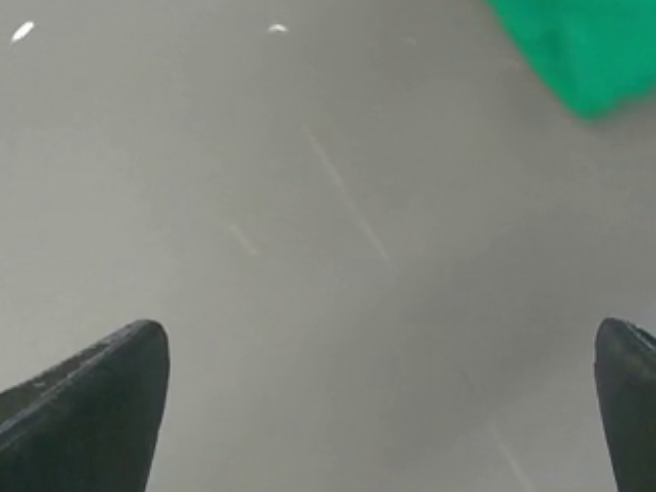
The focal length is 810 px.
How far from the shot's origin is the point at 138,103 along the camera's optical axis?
0.274 metres

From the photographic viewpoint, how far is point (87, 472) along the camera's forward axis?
0.115 metres

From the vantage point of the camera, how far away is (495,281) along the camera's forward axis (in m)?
0.257

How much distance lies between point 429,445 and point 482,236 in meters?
0.071

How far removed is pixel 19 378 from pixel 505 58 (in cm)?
19.6

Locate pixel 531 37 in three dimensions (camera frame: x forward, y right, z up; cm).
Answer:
(24.9, 6.5, 6.6)

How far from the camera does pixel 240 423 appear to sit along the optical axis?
273 millimetres

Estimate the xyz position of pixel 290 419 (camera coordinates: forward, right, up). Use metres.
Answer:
(0.270, -0.012, -0.057)

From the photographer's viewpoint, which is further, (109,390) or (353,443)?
(353,443)

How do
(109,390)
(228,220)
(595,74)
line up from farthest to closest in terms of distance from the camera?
(228,220) > (595,74) > (109,390)

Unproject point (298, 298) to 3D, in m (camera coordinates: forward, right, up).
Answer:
(0.268, -0.009, -0.017)

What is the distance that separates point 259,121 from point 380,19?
0.052m

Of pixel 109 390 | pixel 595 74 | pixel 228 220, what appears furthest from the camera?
pixel 228 220

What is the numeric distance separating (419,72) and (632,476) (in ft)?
0.538

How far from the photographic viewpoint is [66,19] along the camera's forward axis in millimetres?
278

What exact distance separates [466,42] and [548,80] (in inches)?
1.16

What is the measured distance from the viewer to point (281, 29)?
266mm

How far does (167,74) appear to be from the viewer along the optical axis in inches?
10.73

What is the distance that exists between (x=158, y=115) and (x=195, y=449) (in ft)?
0.370

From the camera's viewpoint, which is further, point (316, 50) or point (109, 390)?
point (316, 50)

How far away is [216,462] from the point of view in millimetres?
275

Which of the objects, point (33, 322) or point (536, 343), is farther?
point (33, 322)

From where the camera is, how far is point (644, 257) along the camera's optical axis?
25.0 centimetres
